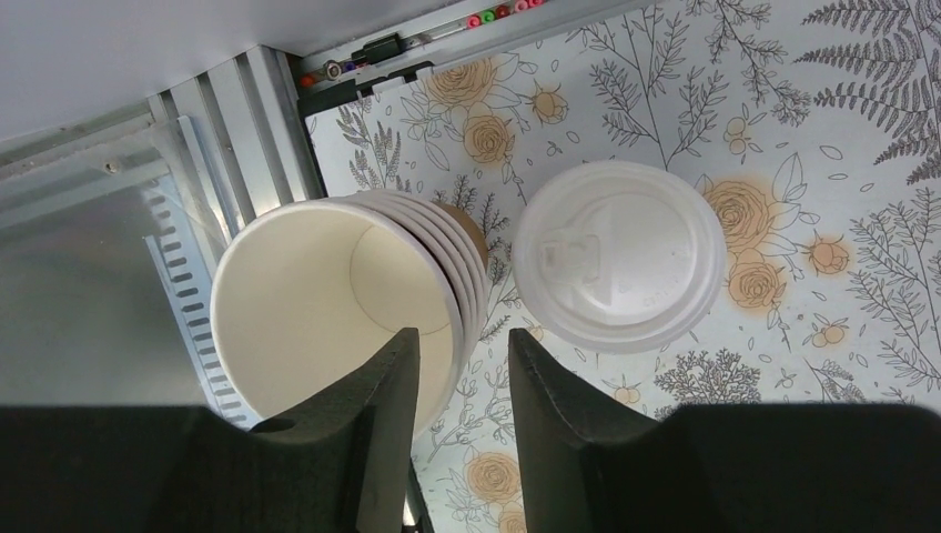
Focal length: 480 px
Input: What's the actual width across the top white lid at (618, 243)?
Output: 3.7 inches
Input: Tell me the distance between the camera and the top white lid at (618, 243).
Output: 8.9 inches
